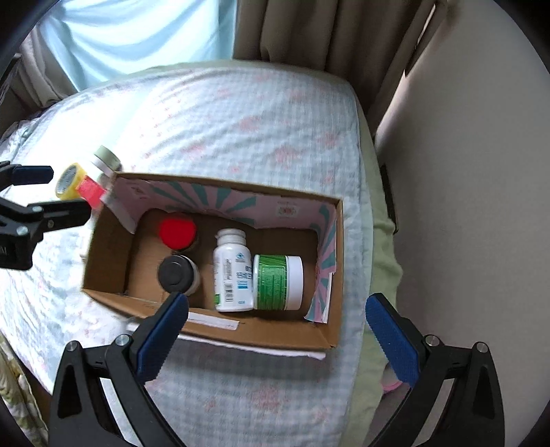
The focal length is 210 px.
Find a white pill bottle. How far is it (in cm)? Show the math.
Pixel: (232, 271)
Edge pixels: (231, 228), (234, 312)
Apparent span = √((234 - 231)² + (312 - 228)²) = 84 px
Real span ≈ 11.6 cm
Depth = focal length · real span / apparent span = 210 · 11.6 / 84 = 29.0 cm
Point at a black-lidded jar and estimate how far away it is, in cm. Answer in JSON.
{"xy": [175, 274], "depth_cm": 26.2}
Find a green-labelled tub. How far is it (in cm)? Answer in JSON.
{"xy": [276, 281], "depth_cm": 24.9}
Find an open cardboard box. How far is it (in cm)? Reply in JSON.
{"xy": [106, 240], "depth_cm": 24.5}
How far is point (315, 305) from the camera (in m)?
0.272
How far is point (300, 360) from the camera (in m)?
0.279
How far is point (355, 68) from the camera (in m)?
0.523
